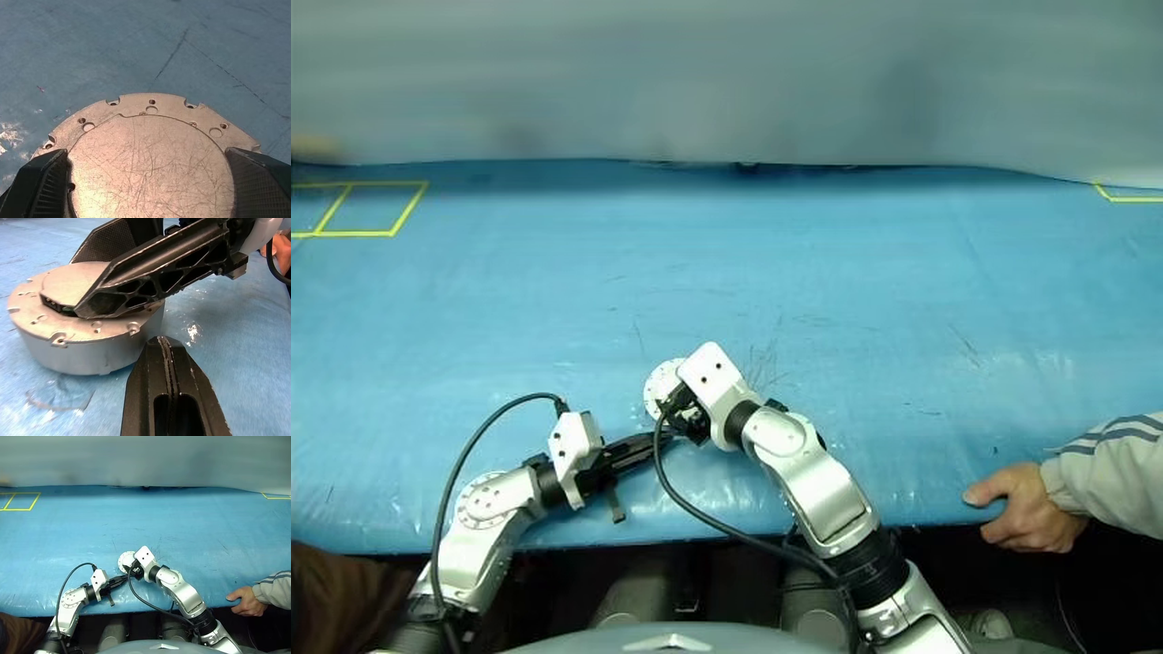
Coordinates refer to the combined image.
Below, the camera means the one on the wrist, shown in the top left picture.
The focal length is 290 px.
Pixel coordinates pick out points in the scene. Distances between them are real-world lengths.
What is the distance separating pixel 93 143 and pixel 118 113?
20 mm

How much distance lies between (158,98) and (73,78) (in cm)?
8.0

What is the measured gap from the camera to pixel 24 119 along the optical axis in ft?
0.52

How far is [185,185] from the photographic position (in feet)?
0.30

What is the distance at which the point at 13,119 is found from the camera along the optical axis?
0.523 feet

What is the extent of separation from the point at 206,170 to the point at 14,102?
0.13 meters

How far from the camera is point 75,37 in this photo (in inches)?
8.32

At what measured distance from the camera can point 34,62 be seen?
19.2 cm

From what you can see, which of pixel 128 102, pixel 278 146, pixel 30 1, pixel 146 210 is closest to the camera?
pixel 146 210

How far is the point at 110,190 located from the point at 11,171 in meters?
0.07

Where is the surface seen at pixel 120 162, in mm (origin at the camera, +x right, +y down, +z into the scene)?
(-9, 19, 98)

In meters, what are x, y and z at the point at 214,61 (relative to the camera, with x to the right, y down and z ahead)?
(0.047, -0.032, 0.202)

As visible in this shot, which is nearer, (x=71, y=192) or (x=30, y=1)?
(x=71, y=192)

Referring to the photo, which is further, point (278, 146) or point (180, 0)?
point (180, 0)

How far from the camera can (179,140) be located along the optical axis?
104mm

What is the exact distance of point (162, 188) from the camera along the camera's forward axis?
91 millimetres

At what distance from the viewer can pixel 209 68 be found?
0.20m

